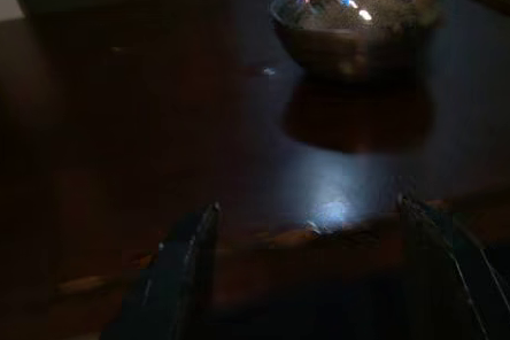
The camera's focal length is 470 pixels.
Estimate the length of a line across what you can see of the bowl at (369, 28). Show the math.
True size ≈ 13.8 cm
Edges: (276, 36), (439, 23)
Size in the image = √((439 - 276)² + (36 - 23)²) = 164 px
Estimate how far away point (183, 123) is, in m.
0.390
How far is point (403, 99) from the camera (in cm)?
37.4
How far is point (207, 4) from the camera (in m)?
0.804
